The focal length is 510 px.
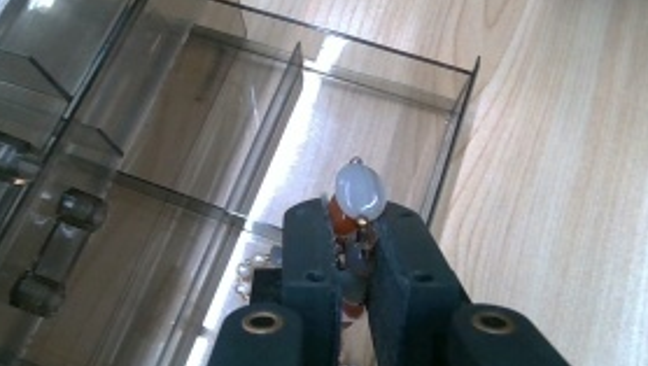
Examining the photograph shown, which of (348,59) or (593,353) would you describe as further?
(348,59)

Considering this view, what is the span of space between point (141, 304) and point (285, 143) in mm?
82

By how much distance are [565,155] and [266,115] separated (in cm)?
11.7

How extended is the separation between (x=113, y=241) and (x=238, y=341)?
138 mm

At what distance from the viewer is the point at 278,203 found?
0.19m

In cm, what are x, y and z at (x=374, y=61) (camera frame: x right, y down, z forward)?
(2.1, -5.0, 21.6)

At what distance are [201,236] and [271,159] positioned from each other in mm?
41

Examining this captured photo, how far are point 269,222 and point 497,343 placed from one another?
13.0cm

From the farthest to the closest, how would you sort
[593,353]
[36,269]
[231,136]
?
[231,136] → [593,353] → [36,269]

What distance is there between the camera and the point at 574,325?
17.4 centimetres

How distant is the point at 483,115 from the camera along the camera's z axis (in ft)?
0.67

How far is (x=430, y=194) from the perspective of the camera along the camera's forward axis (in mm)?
193

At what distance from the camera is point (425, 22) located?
8.80 inches

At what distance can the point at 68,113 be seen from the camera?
12.8 cm

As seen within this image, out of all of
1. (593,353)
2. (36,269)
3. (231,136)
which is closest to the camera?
(36,269)

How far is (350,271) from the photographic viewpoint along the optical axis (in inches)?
4.06

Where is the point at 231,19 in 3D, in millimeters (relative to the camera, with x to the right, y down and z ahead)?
(-37, -66, 206)

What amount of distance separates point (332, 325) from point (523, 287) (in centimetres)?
12.2

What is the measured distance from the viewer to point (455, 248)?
0.606ft

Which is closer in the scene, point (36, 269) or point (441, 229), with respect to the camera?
point (36, 269)

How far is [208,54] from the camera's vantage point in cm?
21.8

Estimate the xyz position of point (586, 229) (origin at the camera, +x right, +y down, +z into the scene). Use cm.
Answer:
(9.4, 1.7, 18.7)

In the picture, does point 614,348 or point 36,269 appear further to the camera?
point 614,348
